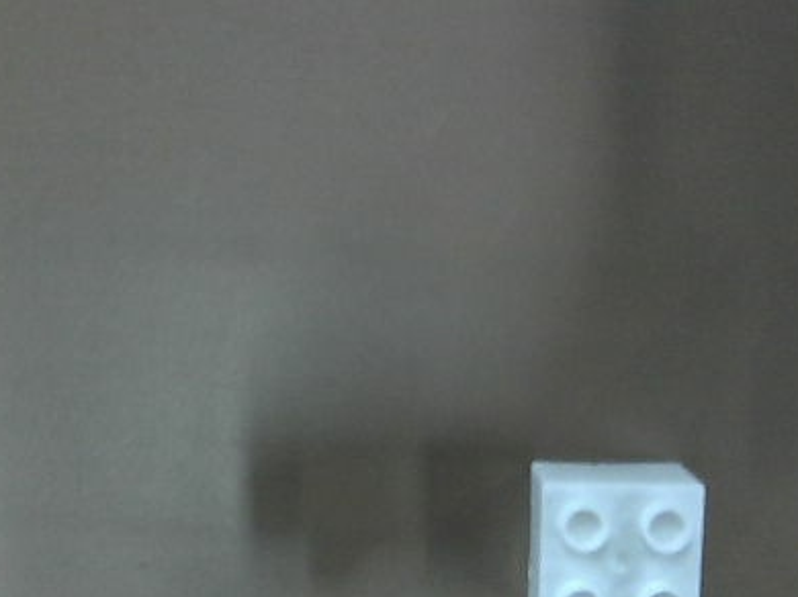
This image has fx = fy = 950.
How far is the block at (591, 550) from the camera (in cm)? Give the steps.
Real span ≈ 3.2 cm
Endpoints: (531, 549), (701, 552)
Span in the image = √((701 − 531)² + (552 − 549)²) = 170 px
Depth = focal length × real span ÷ span in the image = 950 × 3.2 ÷ 170 = 17.9 cm
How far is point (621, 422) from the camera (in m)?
0.183
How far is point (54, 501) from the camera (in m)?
0.190
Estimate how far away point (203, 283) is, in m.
0.182
